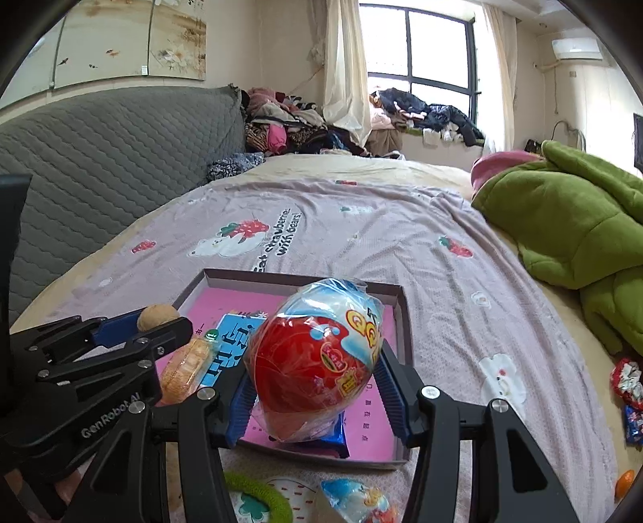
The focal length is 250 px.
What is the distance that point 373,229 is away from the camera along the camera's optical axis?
0.50 m

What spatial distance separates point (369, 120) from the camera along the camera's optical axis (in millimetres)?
1965

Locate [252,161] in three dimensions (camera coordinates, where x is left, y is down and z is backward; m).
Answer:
(0.371, -0.667, -1.231)

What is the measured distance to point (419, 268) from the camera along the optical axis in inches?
15.29

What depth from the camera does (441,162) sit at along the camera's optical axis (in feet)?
7.22

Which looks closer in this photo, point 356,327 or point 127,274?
point 356,327

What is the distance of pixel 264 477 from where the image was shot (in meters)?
0.16

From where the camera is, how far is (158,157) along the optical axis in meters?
0.78

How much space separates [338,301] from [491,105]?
3.15 meters

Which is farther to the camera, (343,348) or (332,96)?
(332,96)

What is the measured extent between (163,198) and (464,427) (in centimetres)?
112.2

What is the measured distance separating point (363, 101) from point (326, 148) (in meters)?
0.82

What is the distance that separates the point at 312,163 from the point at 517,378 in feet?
4.20

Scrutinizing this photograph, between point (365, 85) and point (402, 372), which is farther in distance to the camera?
point (365, 85)

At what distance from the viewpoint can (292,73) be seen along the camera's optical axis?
1.85 meters

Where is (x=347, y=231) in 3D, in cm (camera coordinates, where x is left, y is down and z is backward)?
(-5.7, -10.0, -49.3)

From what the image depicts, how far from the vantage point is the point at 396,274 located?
1.248 feet

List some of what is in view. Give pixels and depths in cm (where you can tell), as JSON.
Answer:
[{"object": "orange snack pack", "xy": [185, 368], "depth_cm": 22.1}, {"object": "smaller wrapped egg", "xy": [357, 502]}, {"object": "green fuzzy ring", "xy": [261, 499]}, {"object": "small orange", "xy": [625, 483]}, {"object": "grey quilted headboard", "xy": [100, 153]}]
